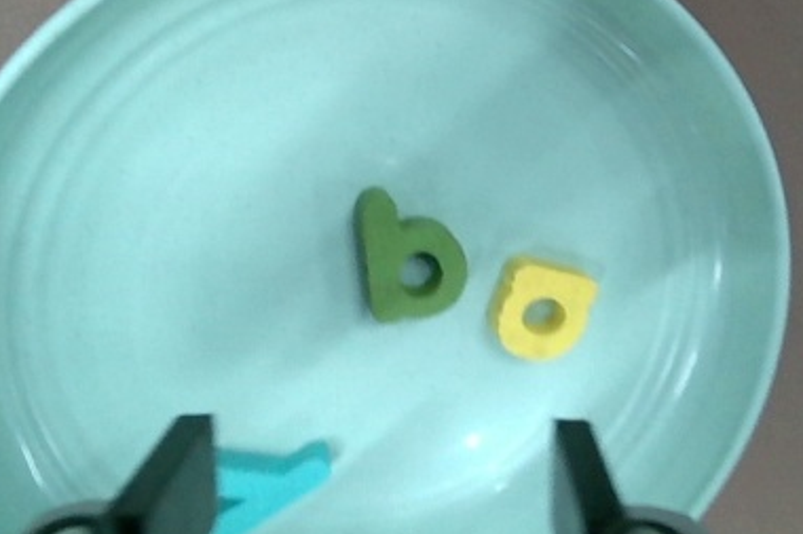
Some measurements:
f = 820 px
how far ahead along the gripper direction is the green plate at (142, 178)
approx. 1.0 inches
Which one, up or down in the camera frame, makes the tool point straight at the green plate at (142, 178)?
up
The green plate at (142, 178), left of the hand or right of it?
left
